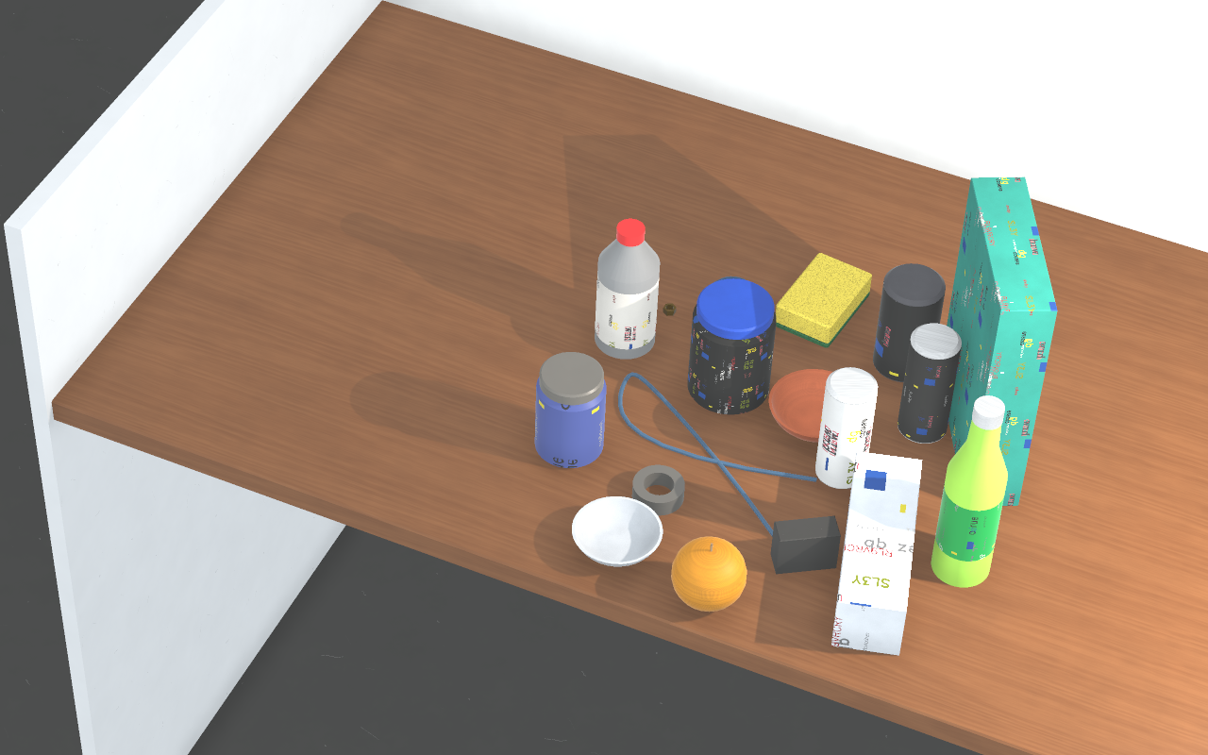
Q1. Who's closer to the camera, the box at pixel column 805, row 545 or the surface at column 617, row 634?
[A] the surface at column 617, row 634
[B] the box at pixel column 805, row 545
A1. [B]

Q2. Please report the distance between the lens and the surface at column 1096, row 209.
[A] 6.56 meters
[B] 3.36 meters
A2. [B]

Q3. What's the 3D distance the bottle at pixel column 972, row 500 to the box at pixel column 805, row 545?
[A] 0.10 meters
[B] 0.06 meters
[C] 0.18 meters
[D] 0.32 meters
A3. [C]

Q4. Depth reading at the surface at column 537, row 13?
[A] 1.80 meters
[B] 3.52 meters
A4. [B]

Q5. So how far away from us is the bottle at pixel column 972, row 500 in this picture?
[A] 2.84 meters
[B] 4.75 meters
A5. [A]

